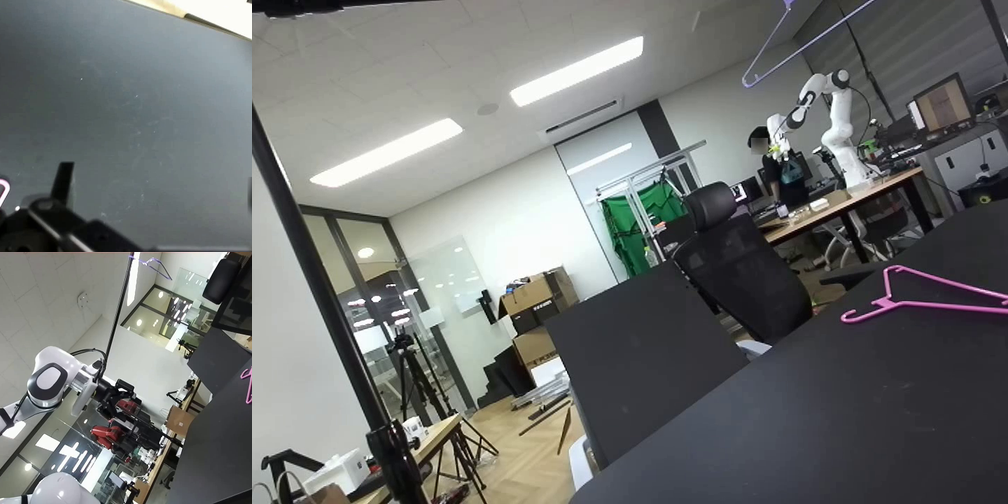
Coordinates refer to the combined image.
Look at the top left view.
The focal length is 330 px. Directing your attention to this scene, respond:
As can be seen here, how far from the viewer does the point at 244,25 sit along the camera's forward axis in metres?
1.393

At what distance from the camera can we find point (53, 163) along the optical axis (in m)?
0.579

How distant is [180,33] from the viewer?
527 millimetres

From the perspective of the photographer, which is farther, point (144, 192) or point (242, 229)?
point (242, 229)

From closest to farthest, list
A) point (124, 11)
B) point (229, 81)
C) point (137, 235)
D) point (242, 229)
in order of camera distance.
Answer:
point (124, 11), point (229, 81), point (137, 235), point (242, 229)

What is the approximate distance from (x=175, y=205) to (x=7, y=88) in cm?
42.3

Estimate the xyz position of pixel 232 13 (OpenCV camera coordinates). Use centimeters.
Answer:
(42.1, -44.4, 135.9)

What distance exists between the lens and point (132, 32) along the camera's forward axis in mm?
507

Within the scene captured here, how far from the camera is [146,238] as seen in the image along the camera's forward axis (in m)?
0.731

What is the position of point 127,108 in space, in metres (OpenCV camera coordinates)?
(0.001, -0.029, 0.565)

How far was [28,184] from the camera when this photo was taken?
58.6 centimetres

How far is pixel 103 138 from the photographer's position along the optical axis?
581 millimetres

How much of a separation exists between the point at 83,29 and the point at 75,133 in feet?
0.571

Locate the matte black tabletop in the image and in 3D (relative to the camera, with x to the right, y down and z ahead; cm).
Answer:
(128, 111), at (0.3, -2.5, 56.8)

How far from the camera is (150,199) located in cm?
67.8

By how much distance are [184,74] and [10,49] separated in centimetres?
28.2

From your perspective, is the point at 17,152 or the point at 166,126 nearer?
the point at 17,152

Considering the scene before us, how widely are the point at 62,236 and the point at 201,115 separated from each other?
0.542 metres
